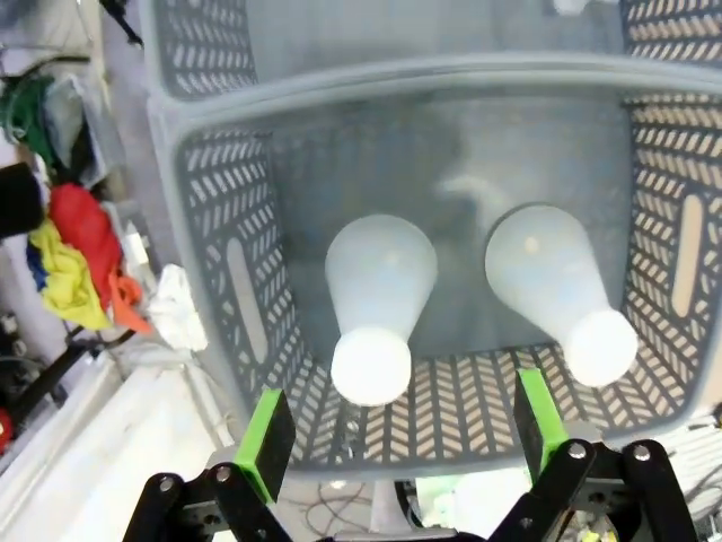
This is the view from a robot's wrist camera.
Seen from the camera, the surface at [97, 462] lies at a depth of 1004 millimeters.
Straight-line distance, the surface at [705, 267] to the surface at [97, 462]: 1455 millimeters.
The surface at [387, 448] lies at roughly 251 millimeters from the camera.
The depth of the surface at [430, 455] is 242 millimeters.
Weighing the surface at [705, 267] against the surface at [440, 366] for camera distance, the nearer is the surface at [705, 267].
